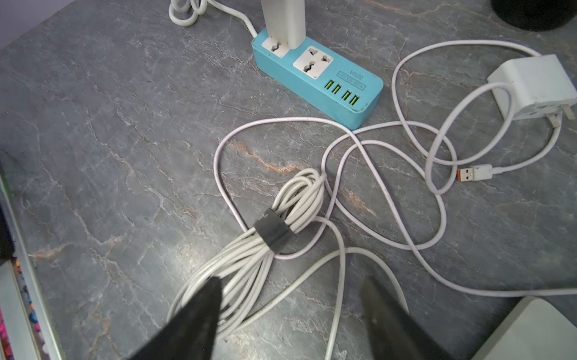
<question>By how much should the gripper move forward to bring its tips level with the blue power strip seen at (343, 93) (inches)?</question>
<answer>6.3 inches</answer>
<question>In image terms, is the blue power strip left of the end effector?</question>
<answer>no</answer>
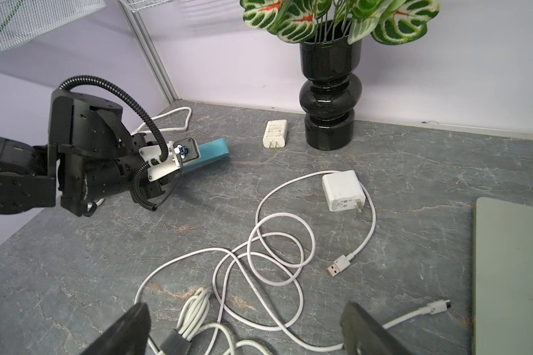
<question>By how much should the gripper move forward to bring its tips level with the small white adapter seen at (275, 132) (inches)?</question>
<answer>16.0 inches</answer>
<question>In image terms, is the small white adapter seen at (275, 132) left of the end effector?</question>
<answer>no</answer>
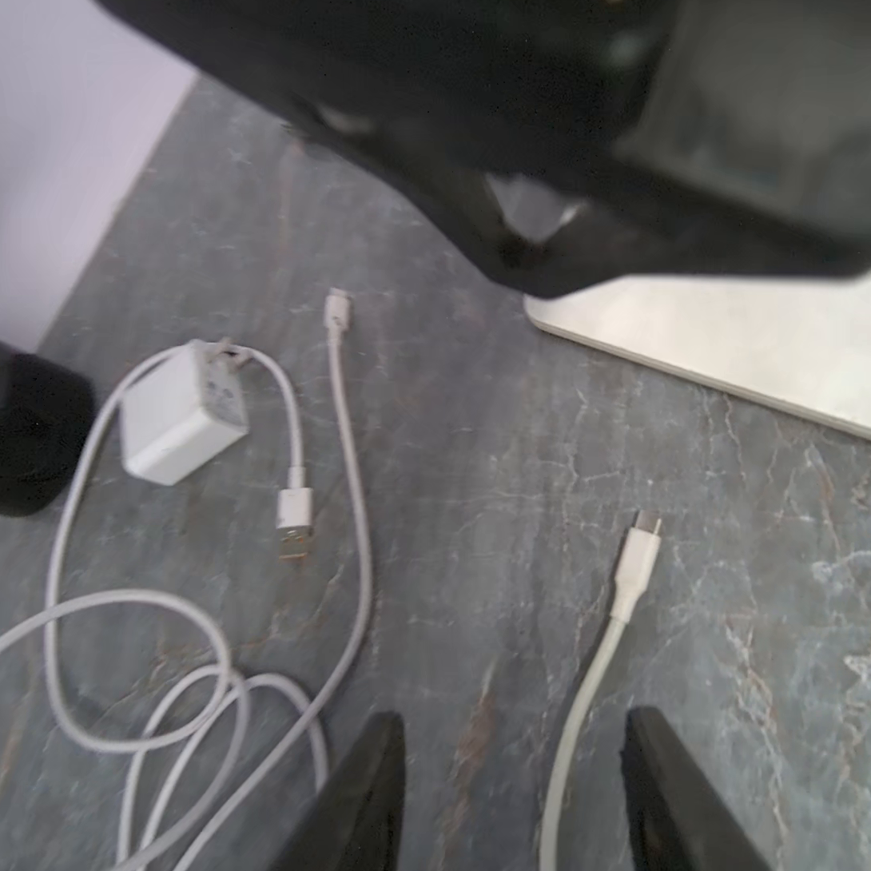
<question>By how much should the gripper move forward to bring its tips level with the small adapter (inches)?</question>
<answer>6.9 inches</answer>
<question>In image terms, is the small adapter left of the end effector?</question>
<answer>yes</answer>
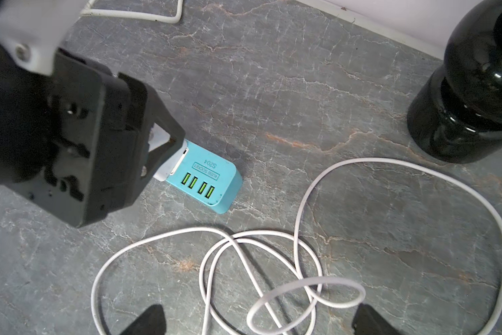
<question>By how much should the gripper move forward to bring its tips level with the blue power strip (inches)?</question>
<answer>5.8 inches</answer>
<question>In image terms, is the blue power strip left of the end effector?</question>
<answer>yes</answer>
